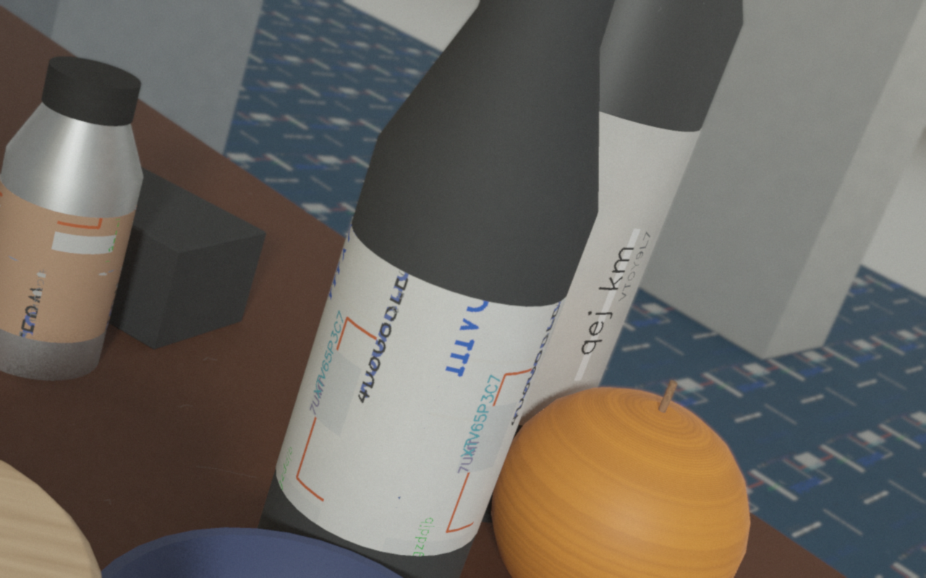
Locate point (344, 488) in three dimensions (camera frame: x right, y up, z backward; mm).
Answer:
(-31, -52, -321)

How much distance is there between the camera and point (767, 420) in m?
2.882

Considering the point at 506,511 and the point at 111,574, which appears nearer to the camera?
the point at 111,574

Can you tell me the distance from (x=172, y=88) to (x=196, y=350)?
82.40 inches

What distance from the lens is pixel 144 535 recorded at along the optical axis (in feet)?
1.200

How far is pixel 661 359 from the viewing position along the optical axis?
3032mm

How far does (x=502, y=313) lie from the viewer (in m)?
0.303

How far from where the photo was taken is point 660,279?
3.455m

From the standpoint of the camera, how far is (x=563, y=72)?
0.293 metres

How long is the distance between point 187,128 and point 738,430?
1.367 m

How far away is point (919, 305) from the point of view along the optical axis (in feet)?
14.251

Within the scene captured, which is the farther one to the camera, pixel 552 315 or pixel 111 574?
pixel 552 315

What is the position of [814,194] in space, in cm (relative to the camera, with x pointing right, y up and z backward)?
(89.1, 23.9, -314.2)

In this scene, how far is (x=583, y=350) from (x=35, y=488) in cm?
25.0

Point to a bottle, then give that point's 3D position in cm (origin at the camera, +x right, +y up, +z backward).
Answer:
[66, 219], at (-12.9, 2.3, -40.6)

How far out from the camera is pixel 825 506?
8.355 feet

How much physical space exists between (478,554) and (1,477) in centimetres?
24.3
